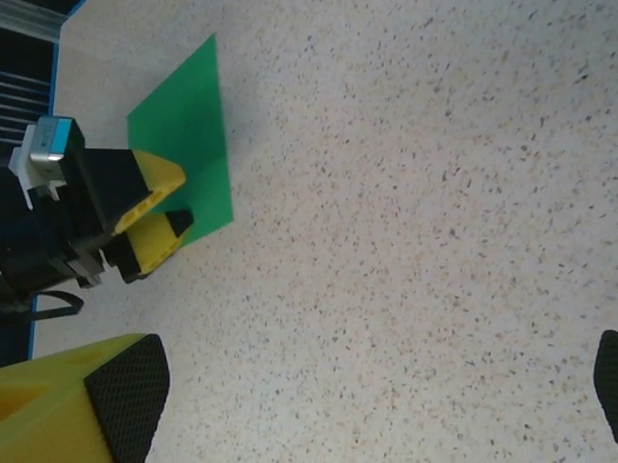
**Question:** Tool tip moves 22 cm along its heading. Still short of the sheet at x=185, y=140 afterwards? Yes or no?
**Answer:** Yes.

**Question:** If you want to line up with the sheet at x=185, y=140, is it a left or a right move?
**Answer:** Left.

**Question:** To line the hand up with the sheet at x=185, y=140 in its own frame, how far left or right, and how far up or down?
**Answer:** Left: 19.1 cm, down: 9.0 cm.

